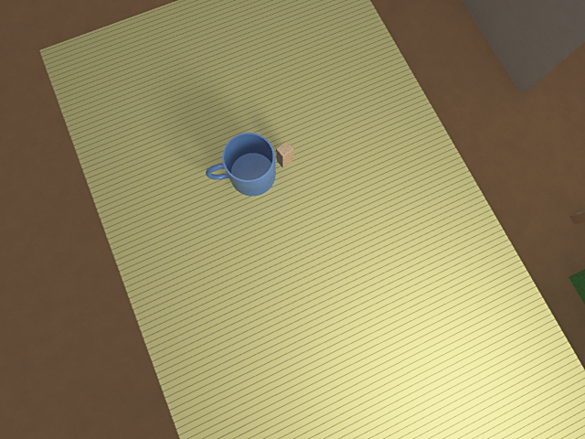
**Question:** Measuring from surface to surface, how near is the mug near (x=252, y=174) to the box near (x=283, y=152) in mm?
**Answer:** 9

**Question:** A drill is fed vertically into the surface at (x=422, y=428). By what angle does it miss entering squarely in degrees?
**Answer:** 0

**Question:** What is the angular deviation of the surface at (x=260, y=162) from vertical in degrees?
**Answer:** 90

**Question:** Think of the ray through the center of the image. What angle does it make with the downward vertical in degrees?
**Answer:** 12

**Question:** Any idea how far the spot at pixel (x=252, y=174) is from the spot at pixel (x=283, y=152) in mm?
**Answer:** 85

